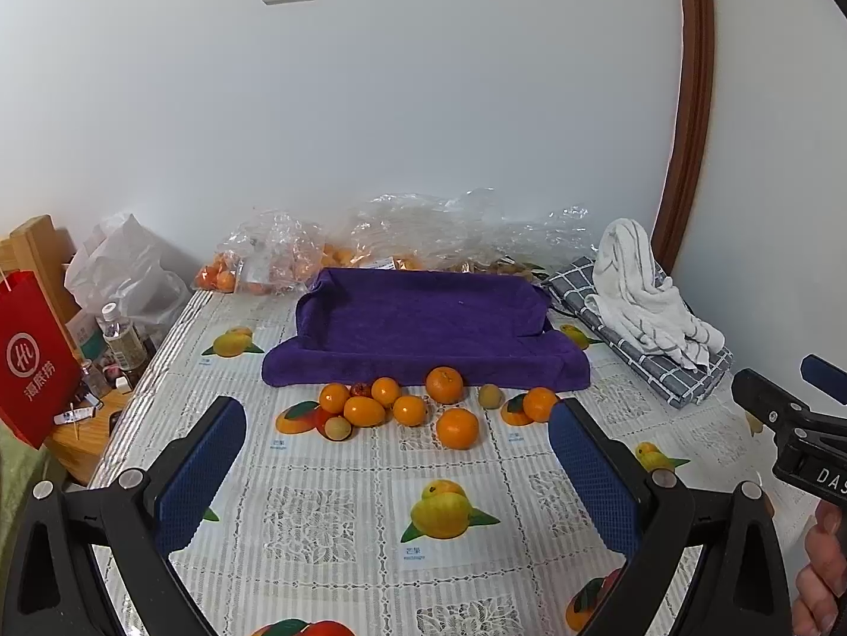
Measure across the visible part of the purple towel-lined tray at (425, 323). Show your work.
Actual size ~ 34.6 cm
Edge pixels: (295, 327), (561, 332)
Size in the image = sqrt((561 - 295)**2 + (332 - 327)**2) = 266 px
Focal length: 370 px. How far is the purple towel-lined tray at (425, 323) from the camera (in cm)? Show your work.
Depth = focal length * actual size / size in the image = 370 * 34.6 / 266 = 48.1 cm
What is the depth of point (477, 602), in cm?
20.5
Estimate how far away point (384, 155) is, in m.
0.601
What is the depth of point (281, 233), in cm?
56.9
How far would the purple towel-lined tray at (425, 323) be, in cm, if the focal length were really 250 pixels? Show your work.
Depth = focal length * actual size / size in the image = 250 * 34.6 / 266 = 32.5 cm
